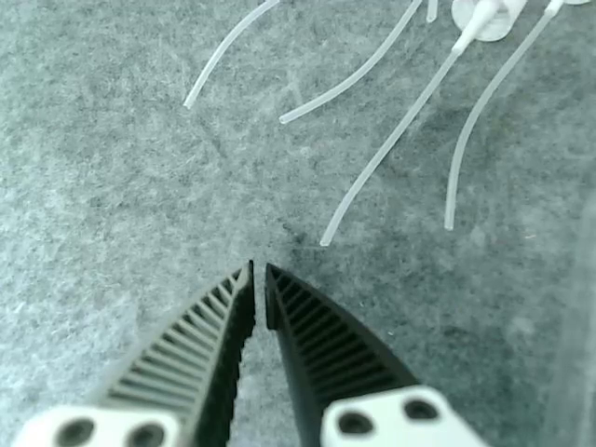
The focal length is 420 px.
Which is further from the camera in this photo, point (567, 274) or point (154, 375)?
point (567, 274)

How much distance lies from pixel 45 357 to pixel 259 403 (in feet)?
0.271

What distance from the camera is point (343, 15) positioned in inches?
6.58

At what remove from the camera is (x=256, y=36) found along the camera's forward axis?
0.170 metres

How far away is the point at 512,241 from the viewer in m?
0.144

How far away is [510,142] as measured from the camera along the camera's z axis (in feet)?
0.492

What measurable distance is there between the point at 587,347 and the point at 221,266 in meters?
0.125

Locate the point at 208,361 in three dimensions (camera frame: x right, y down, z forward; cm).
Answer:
(-1.9, 2.9, 9.1)

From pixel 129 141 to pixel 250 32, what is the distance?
0.066 meters

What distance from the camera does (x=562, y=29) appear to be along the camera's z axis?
0.155 m

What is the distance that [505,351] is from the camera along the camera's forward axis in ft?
0.451

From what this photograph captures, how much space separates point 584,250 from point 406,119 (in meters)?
0.074

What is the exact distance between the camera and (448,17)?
0.161m

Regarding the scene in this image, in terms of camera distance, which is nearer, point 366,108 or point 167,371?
point 167,371

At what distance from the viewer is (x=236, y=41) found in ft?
0.561

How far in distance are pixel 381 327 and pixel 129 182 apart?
0.110 meters

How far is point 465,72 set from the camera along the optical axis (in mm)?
157

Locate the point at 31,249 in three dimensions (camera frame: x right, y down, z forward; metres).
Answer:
(-0.105, 0.008, 0.166)

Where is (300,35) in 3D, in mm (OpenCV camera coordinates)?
(1, -77, 168)
